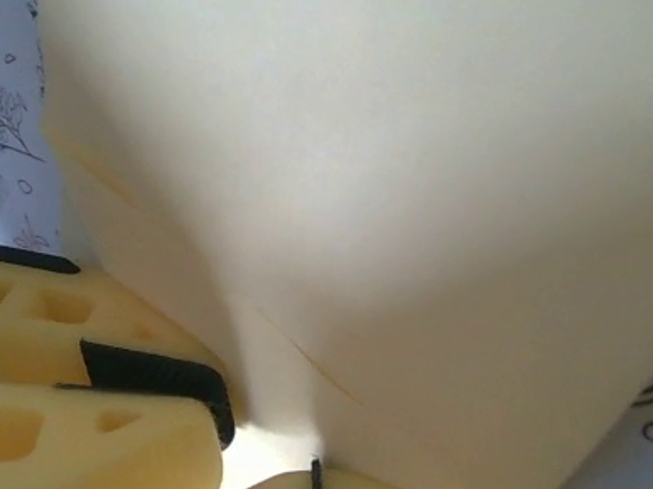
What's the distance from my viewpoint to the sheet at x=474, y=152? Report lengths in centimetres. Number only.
6.0

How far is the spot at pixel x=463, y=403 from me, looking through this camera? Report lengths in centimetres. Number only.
7.0

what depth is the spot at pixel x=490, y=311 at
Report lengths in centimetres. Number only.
6.4

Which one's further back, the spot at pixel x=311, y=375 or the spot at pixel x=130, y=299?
spot at pixel x=130, y=299

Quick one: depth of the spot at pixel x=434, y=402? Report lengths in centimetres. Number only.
7.2

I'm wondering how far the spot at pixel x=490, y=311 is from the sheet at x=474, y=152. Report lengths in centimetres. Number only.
1.5

